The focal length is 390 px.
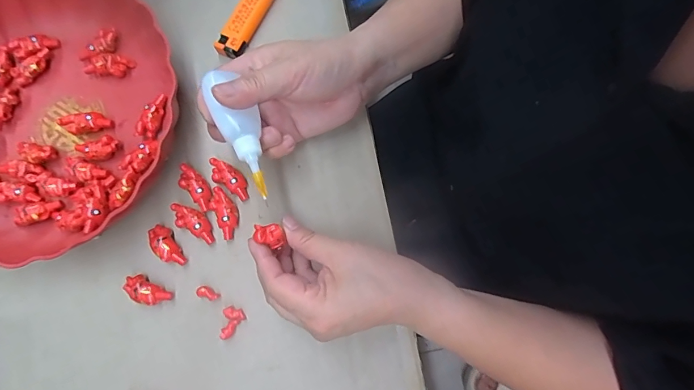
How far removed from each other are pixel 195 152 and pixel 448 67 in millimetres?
237

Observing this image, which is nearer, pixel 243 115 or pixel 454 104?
pixel 243 115

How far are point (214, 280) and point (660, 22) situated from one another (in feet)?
1.040

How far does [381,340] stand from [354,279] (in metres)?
0.084

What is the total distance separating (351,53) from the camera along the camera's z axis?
0.940 feet

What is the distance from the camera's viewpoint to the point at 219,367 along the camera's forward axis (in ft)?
0.985

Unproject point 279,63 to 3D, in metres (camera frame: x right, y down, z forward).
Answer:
(-0.045, -0.087, 0.260)

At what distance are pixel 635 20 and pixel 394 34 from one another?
0.175 m

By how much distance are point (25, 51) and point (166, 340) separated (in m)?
0.292

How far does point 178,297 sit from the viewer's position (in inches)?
12.46

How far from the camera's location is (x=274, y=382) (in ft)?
0.974

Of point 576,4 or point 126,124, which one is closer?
point 576,4

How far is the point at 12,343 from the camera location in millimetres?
321

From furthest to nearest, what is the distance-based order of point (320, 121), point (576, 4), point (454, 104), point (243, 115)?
point (454, 104) → point (320, 121) → point (243, 115) → point (576, 4)

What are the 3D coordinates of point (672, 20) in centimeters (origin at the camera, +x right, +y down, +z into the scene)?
(13.7, -7.3, 16.5)

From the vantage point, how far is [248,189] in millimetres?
327

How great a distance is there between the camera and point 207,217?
1.067 feet

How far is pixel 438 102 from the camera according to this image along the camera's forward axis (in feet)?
1.146

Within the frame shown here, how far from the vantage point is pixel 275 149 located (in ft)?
0.915

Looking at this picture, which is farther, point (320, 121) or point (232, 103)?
point (320, 121)

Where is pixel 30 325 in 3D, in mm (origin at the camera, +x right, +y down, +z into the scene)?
(-261, 108, 323)

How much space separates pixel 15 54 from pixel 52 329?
0.249 metres

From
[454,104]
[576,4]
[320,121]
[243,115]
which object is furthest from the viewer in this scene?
[454,104]
